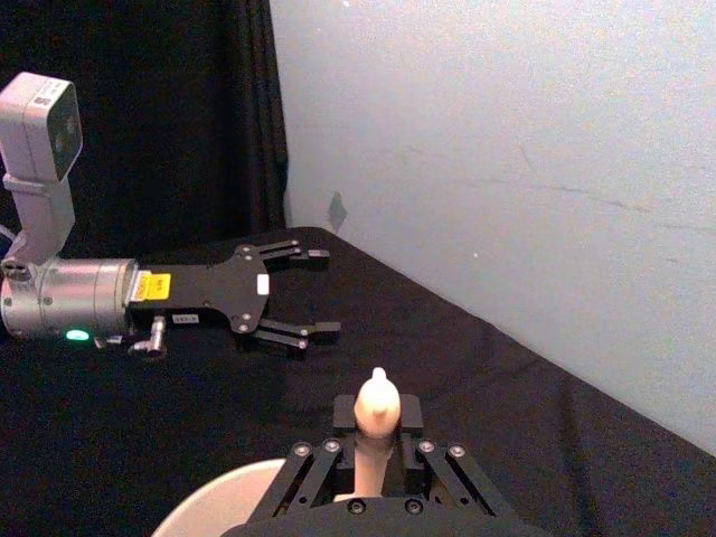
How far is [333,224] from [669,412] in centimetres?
57.9

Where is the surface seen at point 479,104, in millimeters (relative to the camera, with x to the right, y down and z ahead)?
(133, -177, 471)

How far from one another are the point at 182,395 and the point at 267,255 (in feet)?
0.550

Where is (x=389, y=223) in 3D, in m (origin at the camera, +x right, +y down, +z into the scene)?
(0.051, -0.069, 0.662)

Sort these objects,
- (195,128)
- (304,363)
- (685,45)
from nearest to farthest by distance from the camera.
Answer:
(685,45) < (304,363) < (195,128)

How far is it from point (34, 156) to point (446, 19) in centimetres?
43.3

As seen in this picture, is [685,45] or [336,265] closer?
[685,45]

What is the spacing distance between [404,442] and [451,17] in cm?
47.9

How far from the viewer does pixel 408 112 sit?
569mm

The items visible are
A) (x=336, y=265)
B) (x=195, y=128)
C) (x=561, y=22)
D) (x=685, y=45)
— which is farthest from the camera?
(x=195, y=128)

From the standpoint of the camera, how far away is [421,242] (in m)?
0.609

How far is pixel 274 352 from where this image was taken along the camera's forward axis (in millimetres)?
313

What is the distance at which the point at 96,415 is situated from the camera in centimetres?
38.6

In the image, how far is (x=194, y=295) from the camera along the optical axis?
315 mm

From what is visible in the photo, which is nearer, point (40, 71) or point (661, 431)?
point (661, 431)

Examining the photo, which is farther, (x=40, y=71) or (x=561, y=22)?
(x=40, y=71)

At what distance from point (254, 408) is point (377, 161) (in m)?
0.405

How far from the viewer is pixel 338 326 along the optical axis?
31.6 cm

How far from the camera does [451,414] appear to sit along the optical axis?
1.271 ft

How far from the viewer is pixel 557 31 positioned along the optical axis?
380 mm

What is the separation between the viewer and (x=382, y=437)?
14.6 cm

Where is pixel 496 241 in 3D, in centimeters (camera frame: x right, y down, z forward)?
(15.7, -3.1, 49.3)

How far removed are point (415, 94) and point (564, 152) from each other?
0.725 feet
